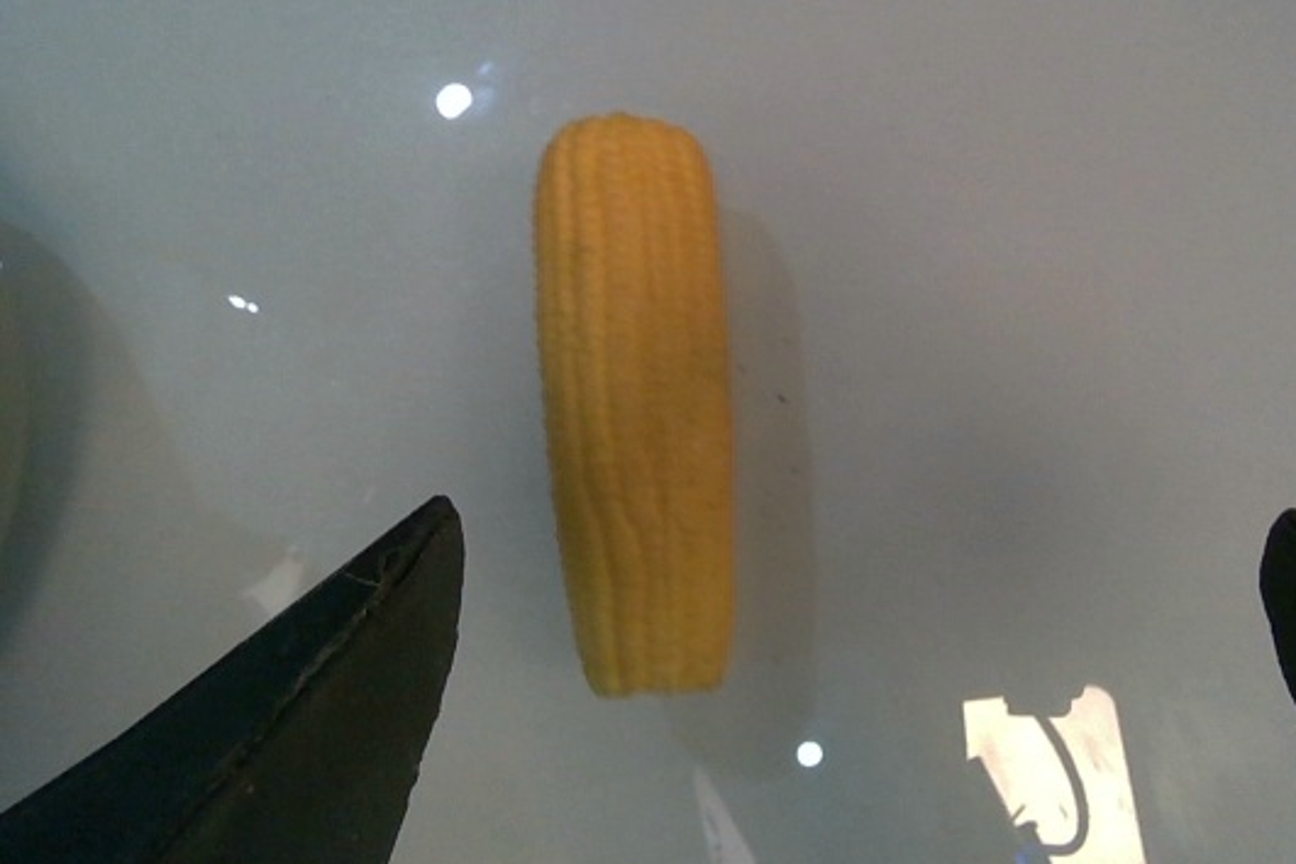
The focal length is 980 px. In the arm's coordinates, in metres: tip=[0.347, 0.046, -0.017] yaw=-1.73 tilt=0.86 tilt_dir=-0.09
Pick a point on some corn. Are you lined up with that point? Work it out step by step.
Corn: at (630, 308)
Where the gripper would land, going straight down: (855, 613)
Error right in the image ≈ -0.048 m
Error up in the image ≈ 0.060 m
Image right, in the arm's axes = (cos(yaw), sin(yaw)) = (cos(-1.73), sin(-1.73)) = (-0.159, -0.987)
Image up, in the arm's axes = (-sin(yaw), cos(yaw)) = (0.987, -0.159)
Move = error right * image right + error up * image up = -0.048 * (-0.159, -0.987) + 0.060 * (0.987, -0.159) = (0.067, 0.038) m
Goal = tip + move = (0.347, 0.046) + (0.067, 0.038) = (0.414, 0.084) m
Length of the move = sqrt(0.067^2 + 0.038^2) = 0.077 m
Lined up (within 0.02 m)? 0.077 >= 0.02, so no
